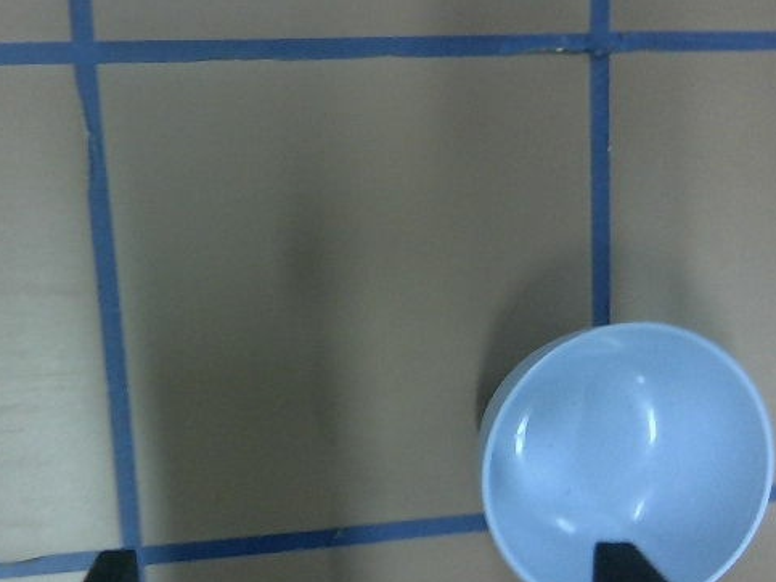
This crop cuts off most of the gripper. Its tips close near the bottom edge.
Prompt: Is 40 cm more than the distance from the fingertips to the blue bowl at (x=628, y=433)?
Response: yes

